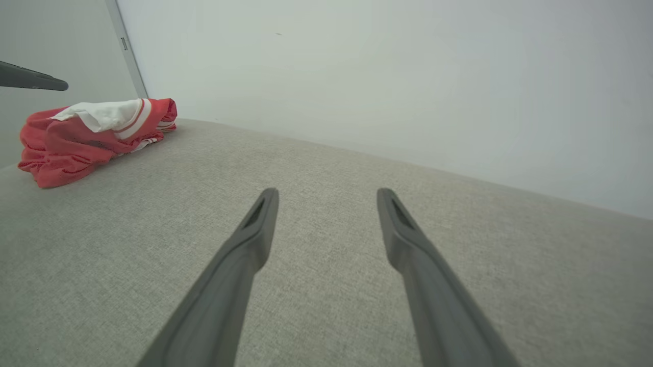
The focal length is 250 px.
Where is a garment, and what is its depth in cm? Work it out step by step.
Location: (75, 135)
Endpoints: (90, 103), (102, 163)
Size in the image = √((102 - 90)² + (163 - 103)²) = 61 px
Physical size ≈ 7.6 cm
Depth = focal length × physical size / size in the image = 250 × 7.6 / 61 = 31.1 cm
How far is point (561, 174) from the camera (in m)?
0.397
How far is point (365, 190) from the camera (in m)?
0.274
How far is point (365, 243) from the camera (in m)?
0.206
